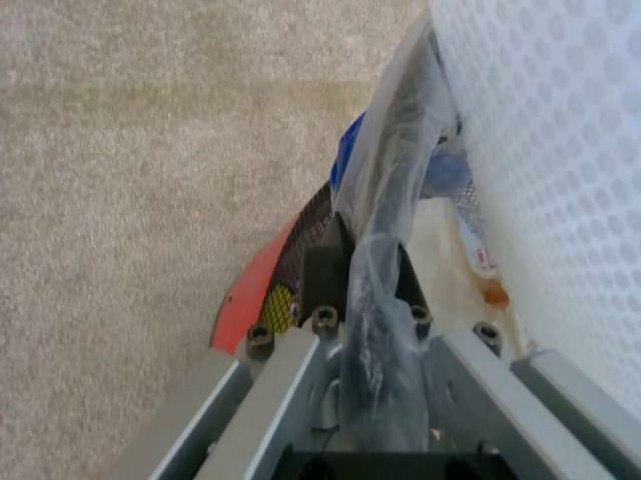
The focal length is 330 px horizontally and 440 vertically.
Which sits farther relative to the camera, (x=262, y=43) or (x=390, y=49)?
(x=390, y=49)

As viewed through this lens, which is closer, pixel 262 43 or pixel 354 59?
pixel 262 43

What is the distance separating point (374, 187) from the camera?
4.61 inches

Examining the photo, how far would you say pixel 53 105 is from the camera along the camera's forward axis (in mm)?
345

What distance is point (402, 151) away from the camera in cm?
11.6

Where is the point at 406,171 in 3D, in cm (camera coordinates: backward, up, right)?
(-11.4, 1.7, 3.0)

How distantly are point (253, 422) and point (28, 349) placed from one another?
1.068 feet

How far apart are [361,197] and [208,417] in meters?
0.077

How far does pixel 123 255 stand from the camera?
0.333 metres

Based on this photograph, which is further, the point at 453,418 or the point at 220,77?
the point at 220,77

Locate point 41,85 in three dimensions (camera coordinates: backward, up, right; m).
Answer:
(-0.347, 0.122, -0.296)

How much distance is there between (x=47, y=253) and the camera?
307mm

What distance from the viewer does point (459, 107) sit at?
4.81 inches

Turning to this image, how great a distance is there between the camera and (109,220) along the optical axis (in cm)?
33.6

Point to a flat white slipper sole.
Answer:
(553, 166)

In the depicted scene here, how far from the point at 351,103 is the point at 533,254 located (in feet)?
1.479

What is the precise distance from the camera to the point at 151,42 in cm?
41.5

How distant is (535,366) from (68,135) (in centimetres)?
42.6
